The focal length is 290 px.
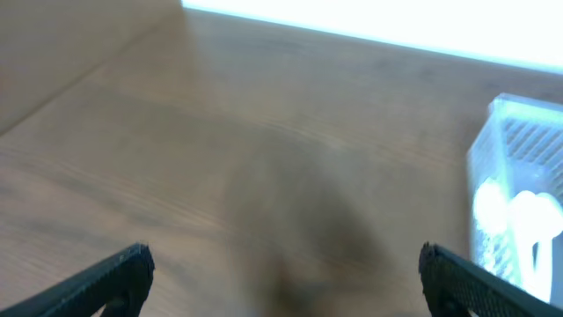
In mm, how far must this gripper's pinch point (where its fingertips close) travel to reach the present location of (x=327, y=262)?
243

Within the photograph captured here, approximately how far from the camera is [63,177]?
0.386 meters

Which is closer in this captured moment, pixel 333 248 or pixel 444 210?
pixel 333 248

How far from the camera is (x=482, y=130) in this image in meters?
0.374

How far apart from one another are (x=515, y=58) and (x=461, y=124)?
0.232 metres

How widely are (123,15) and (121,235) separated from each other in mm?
498

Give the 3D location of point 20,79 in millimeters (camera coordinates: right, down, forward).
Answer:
(-447, -134, 479)

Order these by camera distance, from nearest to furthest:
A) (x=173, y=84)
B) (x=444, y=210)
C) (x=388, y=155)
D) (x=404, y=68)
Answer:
(x=444, y=210) → (x=388, y=155) → (x=173, y=84) → (x=404, y=68)

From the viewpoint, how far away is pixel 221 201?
1.202 feet

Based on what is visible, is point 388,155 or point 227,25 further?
point 227,25

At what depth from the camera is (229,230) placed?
0.341 meters

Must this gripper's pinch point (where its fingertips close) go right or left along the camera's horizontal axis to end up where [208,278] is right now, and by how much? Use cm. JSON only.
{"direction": "left", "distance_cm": 8.0}

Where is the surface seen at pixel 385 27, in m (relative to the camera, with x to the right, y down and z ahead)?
(0.209, -0.271, 0.587)

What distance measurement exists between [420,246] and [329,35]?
49.3 cm

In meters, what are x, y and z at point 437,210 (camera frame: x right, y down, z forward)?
(0.194, 0.066, 0.360)

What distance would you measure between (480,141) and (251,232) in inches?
12.73

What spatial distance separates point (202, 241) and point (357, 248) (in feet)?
0.588

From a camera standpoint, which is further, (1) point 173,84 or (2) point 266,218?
(1) point 173,84

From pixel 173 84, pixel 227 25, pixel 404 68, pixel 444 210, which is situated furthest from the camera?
pixel 227 25

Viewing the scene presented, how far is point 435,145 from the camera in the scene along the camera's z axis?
1.417 ft

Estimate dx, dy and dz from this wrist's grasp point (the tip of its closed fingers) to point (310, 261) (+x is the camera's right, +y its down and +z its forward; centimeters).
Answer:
(3.0, 8.0, 22.3)

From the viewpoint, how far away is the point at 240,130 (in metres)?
0.447

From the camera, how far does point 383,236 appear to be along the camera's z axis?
0.339 meters

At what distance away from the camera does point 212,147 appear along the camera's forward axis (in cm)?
42.5

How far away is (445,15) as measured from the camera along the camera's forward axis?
53.4 cm

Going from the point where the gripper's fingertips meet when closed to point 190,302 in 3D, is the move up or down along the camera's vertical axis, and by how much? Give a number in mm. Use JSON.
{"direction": "down", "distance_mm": 113}

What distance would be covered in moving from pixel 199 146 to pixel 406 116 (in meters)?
0.337
